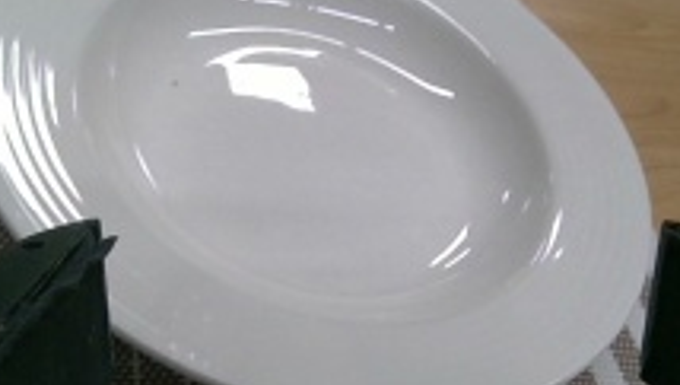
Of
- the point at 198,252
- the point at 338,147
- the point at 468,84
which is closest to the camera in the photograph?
the point at 198,252

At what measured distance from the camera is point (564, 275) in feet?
0.645

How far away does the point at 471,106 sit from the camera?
0.848ft

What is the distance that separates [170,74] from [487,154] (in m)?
0.114

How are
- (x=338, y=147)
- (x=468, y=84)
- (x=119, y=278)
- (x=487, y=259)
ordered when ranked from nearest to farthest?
(x=119, y=278)
(x=487, y=259)
(x=338, y=147)
(x=468, y=84)

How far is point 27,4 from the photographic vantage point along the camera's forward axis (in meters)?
0.195

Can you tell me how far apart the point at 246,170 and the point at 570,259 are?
10.1cm

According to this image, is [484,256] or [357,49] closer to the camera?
[484,256]

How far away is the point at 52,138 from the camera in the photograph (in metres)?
0.173

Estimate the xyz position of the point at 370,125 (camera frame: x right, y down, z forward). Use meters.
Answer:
(0.010, -0.024, 0.248)

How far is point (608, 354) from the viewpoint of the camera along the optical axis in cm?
22.7

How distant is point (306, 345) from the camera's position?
0.157 meters

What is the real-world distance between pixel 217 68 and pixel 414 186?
79 millimetres

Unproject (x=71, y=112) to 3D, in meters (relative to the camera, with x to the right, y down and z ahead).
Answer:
(-0.072, -0.021, 0.183)

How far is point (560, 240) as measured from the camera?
20.6 centimetres

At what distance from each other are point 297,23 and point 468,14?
66 mm

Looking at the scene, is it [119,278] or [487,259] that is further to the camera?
[487,259]

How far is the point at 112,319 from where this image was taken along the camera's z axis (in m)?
0.142

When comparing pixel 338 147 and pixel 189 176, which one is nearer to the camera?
pixel 189 176

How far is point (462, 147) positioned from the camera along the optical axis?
0.827 feet

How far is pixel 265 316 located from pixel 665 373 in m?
0.094

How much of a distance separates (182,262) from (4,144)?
5.1 cm

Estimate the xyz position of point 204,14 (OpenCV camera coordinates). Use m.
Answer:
(-0.048, -0.063, 0.245)
